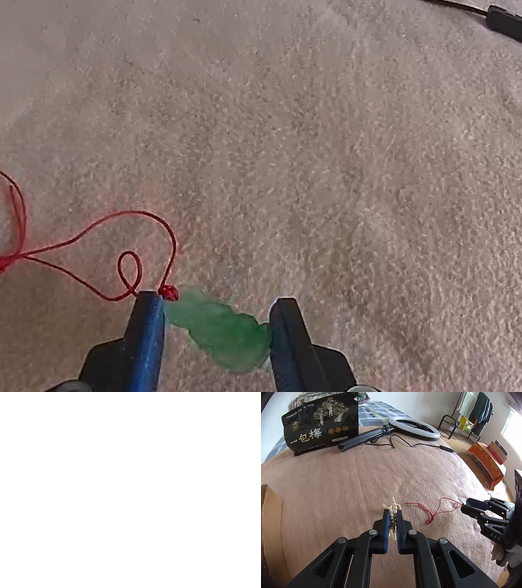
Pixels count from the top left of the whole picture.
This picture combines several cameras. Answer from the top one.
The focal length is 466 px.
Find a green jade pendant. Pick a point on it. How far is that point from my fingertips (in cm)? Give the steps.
Where the fingertips would meet: pixel (214, 313), depth: about 12.9 cm
Green jade pendant: pixel (223, 328), depth: about 11.7 cm
Forward = object depth - fingertip depth = 11.7 - 12.9 = -1.2 cm
Right of the fingertips: about 0.2 cm
Down from the fingertips: about 0.1 cm
Straight-line distance = sqrt(forward^2 + right^2 + down^2) = sqrt((-1.2)^2 + 0.2^2 + 0.1^2) = 1.2 cm
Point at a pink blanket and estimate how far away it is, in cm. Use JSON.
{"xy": [358, 153], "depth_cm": 18.6}
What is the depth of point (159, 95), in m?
0.213
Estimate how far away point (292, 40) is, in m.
0.235
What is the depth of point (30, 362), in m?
0.138
